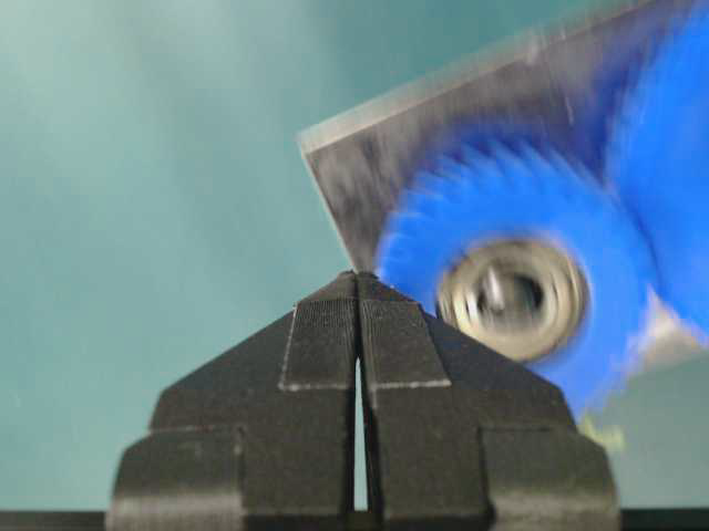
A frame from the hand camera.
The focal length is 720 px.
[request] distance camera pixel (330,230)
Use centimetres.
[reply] 24.4 cm
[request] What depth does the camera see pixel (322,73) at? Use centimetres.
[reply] 22.8 cm
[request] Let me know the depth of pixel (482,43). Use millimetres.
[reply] 216 mm
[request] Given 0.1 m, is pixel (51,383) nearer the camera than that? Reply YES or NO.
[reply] NO
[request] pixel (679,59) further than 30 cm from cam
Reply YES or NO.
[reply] NO
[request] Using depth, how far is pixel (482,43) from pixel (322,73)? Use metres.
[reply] 0.050 m
